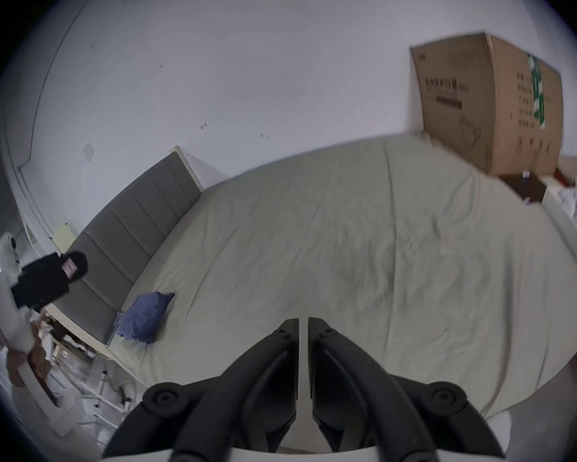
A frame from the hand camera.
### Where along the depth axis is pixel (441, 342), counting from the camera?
It's about 20 centimetres away.

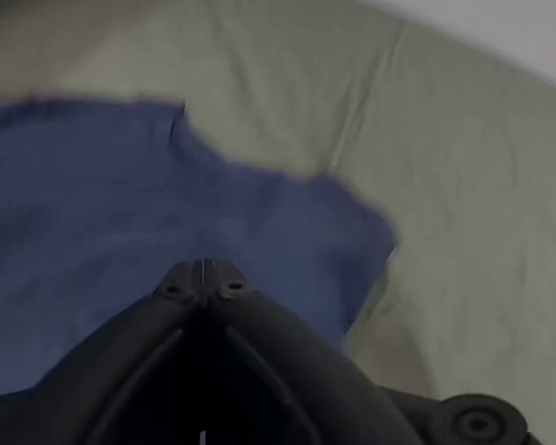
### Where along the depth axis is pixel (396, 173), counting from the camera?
It's about 46 centimetres away.

